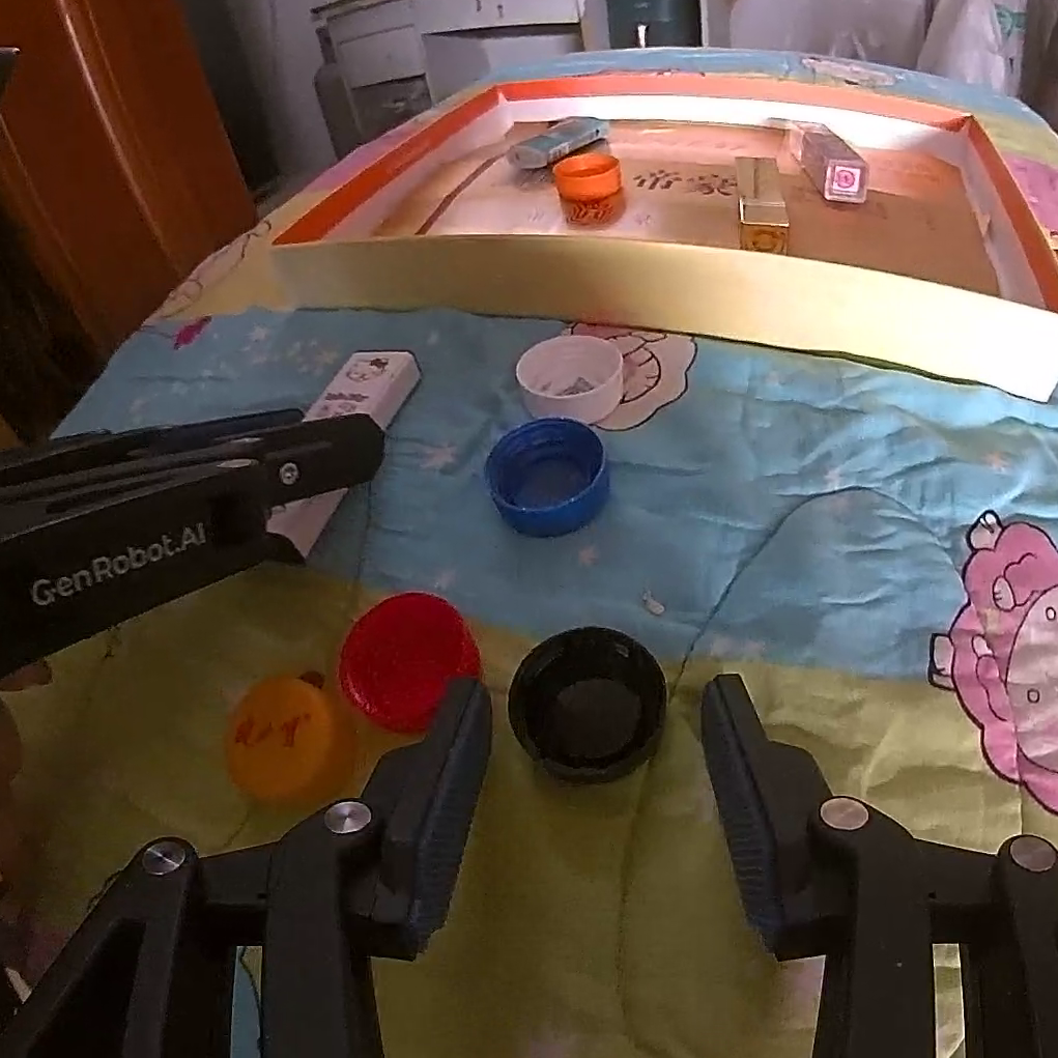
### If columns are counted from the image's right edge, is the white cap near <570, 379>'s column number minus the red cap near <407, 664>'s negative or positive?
negative

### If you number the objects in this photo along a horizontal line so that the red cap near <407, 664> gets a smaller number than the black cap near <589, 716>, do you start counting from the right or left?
left

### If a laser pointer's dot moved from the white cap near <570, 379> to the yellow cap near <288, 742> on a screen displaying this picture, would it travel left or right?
left

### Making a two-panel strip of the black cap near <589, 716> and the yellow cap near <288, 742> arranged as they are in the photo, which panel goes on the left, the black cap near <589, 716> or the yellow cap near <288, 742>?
the yellow cap

